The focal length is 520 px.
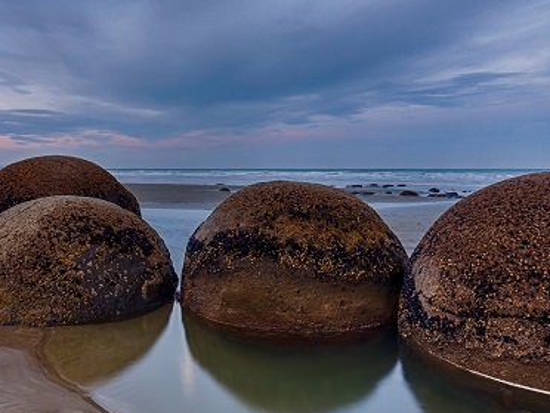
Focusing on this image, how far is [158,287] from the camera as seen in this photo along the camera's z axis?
218 inches

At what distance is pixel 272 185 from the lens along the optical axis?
211 inches

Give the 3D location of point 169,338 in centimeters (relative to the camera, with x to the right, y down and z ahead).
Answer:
(-97, 121, 473)

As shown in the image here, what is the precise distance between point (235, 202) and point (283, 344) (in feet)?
5.04

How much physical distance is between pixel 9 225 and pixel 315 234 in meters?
3.05

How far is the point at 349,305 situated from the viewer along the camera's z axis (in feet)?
15.9

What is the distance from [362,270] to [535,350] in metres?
1.63

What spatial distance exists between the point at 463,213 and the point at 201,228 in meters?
2.62

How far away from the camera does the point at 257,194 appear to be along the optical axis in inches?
209

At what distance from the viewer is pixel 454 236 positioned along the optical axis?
14.0 ft

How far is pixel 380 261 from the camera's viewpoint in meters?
4.96

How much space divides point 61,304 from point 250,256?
1.81 meters

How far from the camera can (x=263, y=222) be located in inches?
196

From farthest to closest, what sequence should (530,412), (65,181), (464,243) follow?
(65,181) → (464,243) → (530,412)

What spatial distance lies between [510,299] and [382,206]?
14.7m

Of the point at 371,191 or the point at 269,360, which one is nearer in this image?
the point at 269,360

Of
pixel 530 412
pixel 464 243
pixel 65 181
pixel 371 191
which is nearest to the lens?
pixel 530 412

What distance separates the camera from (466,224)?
4259 mm

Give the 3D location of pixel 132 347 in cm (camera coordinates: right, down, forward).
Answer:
(-123, 122, 446)

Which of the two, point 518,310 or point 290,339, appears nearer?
point 518,310

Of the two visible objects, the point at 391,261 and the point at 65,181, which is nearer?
the point at 391,261

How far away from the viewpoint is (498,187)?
453 cm

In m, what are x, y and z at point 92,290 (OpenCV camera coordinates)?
(-1.75, 0.81, 4.94)
